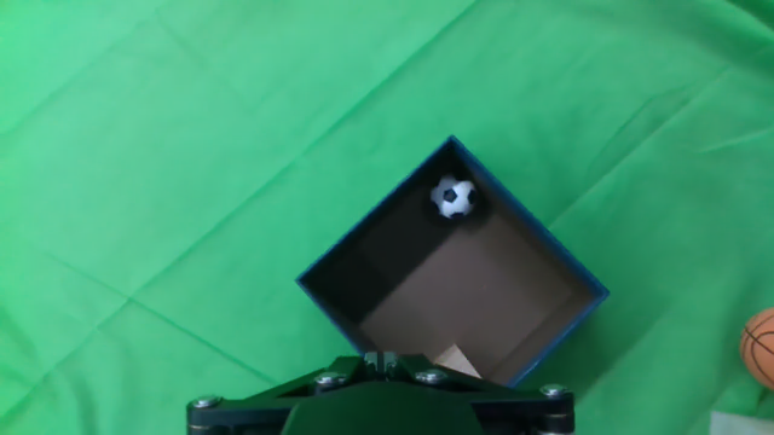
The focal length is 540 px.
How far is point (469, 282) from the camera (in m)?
0.425
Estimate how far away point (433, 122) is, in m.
0.449
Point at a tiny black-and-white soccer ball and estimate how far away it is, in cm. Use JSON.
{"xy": [452, 195], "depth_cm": 39.8}
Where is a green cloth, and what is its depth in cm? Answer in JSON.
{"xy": [219, 122], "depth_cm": 45.8}
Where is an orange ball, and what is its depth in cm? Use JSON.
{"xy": [756, 348], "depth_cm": 37.7}
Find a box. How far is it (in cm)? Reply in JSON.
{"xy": [468, 291], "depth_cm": 42.4}
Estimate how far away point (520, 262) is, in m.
0.425
